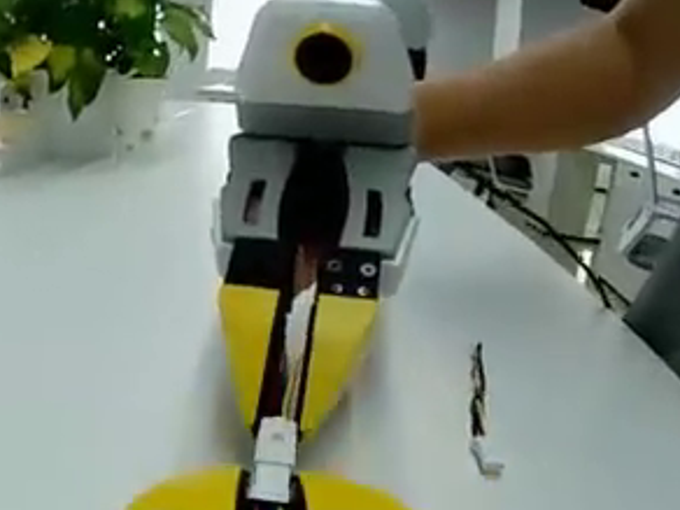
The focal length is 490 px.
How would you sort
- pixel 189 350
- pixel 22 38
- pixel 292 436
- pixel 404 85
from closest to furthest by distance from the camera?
pixel 292 436 < pixel 404 85 < pixel 189 350 < pixel 22 38

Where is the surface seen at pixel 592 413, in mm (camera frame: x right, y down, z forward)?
(126, 77, 211)

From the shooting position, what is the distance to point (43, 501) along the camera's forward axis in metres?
0.122

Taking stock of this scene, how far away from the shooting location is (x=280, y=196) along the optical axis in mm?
194

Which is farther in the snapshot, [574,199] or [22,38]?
[574,199]

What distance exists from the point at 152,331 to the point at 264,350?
10.6cm

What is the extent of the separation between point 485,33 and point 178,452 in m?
5.830

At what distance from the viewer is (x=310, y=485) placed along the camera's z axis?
0.342 feet

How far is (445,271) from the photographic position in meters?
0.371

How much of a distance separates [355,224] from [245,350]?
0.067 meters

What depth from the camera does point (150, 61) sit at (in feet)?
1.947

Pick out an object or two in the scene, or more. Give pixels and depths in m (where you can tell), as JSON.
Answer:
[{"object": "dark cable", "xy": [287, 331]}, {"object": "white JST connector", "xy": [275, 459], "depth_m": 0.125}]

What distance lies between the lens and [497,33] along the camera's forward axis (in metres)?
4.920

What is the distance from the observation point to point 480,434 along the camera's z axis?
0.623ft

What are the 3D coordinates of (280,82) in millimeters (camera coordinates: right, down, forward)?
(-23, -68, 186)

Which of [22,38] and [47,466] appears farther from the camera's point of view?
[22,38]

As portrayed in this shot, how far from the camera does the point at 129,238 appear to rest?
347 millimetres

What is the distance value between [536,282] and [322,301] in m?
0.261
